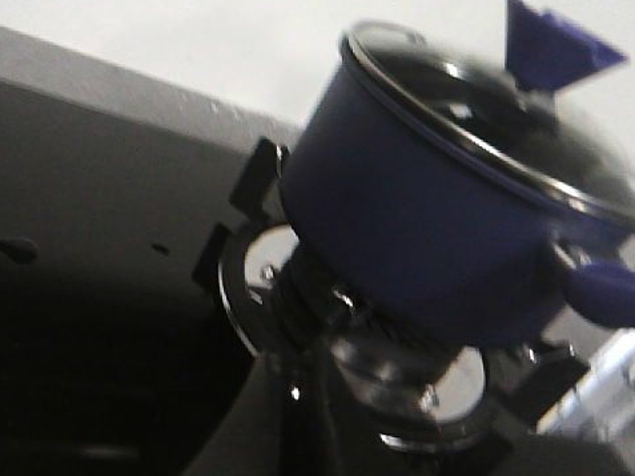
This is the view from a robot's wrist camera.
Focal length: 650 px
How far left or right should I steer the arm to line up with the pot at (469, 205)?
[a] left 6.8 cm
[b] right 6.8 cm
b
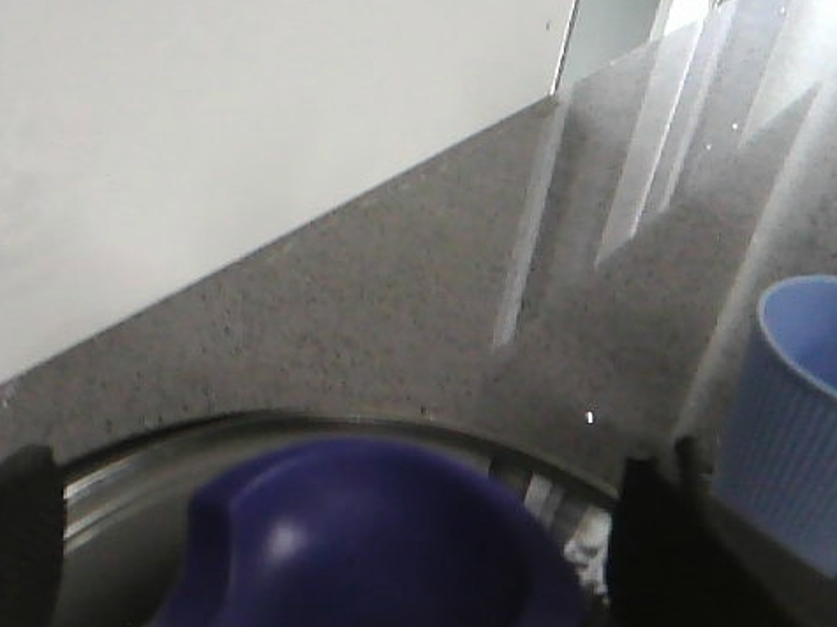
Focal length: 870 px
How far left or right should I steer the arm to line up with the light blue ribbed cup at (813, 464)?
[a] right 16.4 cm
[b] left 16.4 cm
a
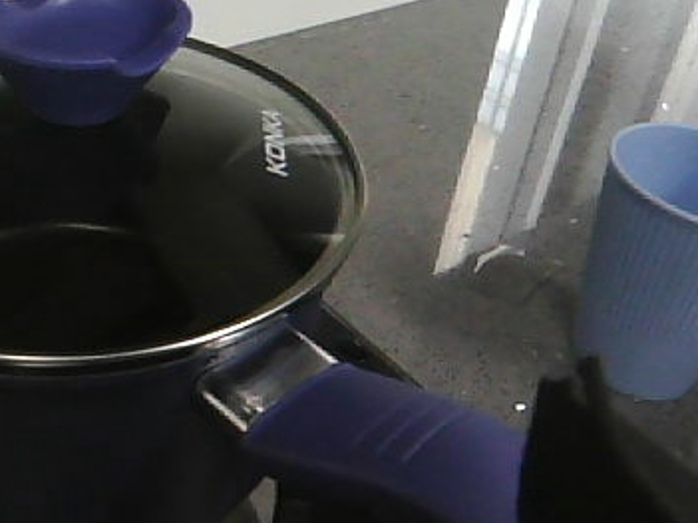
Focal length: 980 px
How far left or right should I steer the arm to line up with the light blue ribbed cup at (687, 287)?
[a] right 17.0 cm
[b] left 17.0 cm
a
